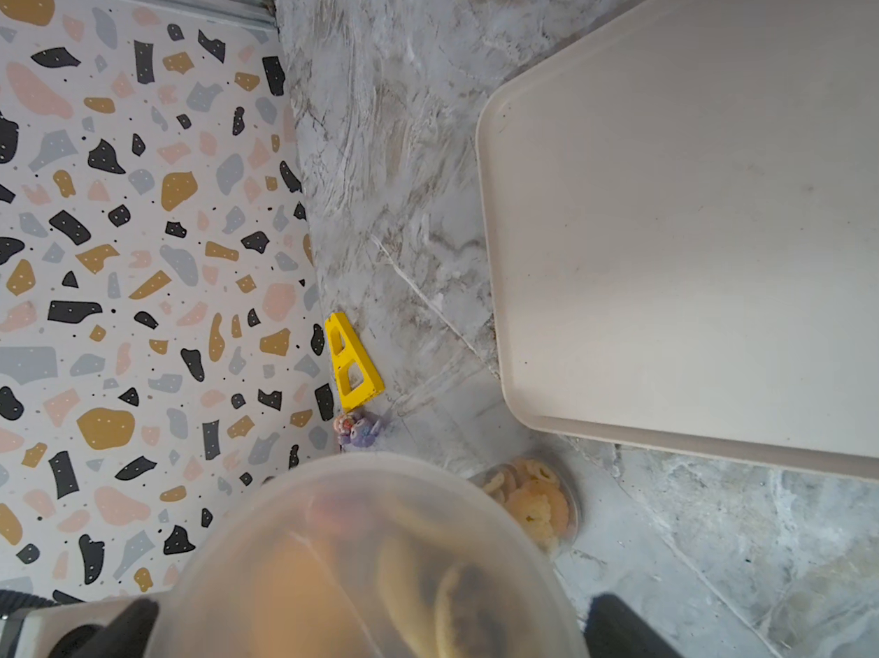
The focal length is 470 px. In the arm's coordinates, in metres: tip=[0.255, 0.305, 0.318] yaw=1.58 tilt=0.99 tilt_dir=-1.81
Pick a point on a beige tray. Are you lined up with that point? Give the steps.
Beige tray: pixel (770, 174)
Going straight down, the gripper lands at: (827, 374)
Error right in the image ≈ -0.041 m
Error up in the image ≈ 0.099 m
Image right, in the arm's axes = (cos(yaw), sin(yaw)) = (cos(1.58), sin(1.58)) = (-0.009, 1.000)
Image up, in the arm's axes = (-sin(yaw), cos(yaw)) = (-1.000, -0.009)
Move = error right × image right + error up × image up = -0.041 × (-0.009, 1.000) + 0.099 × (-1.000, -0.009) = (-0.099, -0.042) m
Goal = tip + move = (0.255, 0.305) + (-0.099, -0.042) = (0.156, 0.263) m
Distance to move = √((-0.099)² + (-0.042)²) = 0.108 m
Lined up (within 0.02 m)? 0.108 ≥ 0.02, so no
